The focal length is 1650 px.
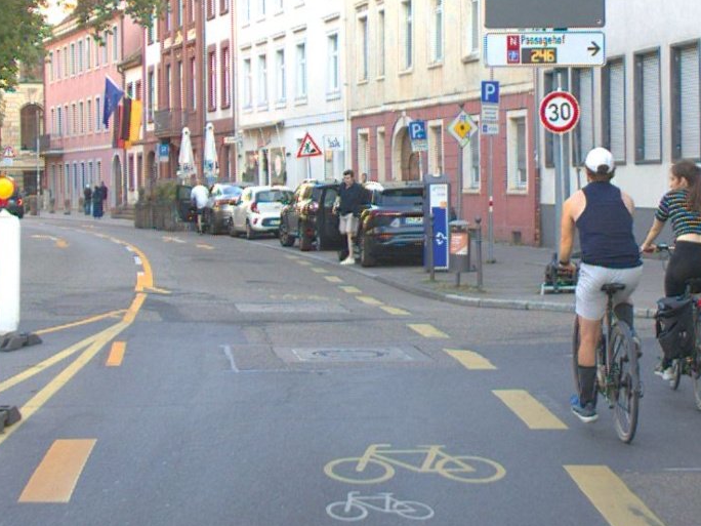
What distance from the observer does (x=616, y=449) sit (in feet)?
32.5

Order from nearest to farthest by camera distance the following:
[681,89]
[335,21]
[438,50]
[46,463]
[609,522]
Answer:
[609,522] → [46,463] → [681,89] → [438,50] → [335,21]

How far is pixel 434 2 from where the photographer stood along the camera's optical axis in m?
45.4

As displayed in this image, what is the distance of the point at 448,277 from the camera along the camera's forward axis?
1100 inches

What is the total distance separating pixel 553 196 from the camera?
36620 millimetres

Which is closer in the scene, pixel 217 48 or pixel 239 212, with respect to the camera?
pixel 239 212

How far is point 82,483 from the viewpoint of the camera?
872cm

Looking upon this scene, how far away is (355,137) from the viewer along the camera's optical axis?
2142 inches

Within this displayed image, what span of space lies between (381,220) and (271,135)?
1282 inches

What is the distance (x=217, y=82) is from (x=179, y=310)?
52.6 meters

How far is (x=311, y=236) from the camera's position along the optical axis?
40406 mm

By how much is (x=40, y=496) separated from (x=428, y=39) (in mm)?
37949

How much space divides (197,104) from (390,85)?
2829 cm

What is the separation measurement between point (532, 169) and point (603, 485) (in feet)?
97.7

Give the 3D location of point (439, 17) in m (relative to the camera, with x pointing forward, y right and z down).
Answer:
(45.52, 2.47, -6.47)

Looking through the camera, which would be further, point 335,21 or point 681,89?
point 335,21

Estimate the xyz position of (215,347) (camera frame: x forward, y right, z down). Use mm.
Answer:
(15752, -1273, 758)

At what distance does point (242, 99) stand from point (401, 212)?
36.9 metres

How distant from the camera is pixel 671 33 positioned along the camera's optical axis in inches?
1172

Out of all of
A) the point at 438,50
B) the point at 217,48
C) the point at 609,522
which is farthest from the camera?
the point at 217,48

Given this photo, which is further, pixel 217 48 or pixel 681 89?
pixel 217 48

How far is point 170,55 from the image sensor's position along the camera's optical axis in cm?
7981

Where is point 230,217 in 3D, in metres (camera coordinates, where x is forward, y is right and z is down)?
(52.41, -3.78, -1.36)
